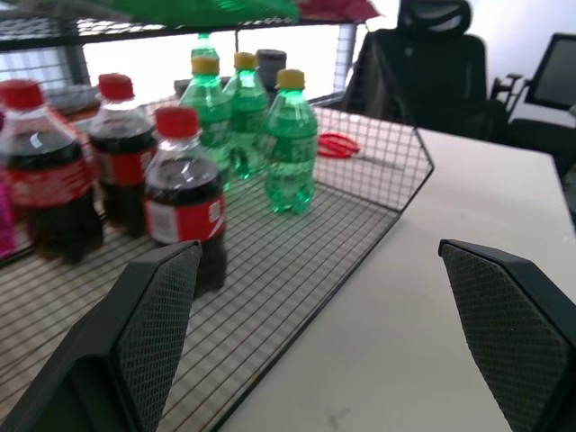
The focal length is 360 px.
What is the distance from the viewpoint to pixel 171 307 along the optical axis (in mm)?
81

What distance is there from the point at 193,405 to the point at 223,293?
99mm

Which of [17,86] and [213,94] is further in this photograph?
[213,94]

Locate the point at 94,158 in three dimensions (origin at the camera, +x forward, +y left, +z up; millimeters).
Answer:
(309, 171, 52)

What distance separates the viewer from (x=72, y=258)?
0.308m

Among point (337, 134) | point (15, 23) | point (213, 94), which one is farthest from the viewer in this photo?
point (337, 134)

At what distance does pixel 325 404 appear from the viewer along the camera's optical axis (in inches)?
8.96

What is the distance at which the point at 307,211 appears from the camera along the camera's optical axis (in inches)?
16.84

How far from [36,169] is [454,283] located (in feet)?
0.944

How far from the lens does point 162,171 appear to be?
24.3 cm

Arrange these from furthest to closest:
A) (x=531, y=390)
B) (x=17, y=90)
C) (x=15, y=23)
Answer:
1. (x=17, y=90)
2. (x=15, y=23)
3. (x=531, y=390)

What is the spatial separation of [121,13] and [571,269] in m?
0.456

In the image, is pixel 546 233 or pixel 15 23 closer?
pixel 15 23

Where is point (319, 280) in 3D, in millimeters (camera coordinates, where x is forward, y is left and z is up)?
(325, -30, -58)

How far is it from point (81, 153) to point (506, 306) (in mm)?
310

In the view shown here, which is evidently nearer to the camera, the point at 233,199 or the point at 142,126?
the point at 142,126

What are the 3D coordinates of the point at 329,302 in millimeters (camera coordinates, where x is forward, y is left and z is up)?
(304, -36, -73)

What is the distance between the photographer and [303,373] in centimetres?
24.5

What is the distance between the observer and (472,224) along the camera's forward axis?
16.88 inches

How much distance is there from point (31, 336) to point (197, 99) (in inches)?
10.33

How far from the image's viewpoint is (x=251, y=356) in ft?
0.832

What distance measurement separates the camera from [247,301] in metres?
0.298

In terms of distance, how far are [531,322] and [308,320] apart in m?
0.231
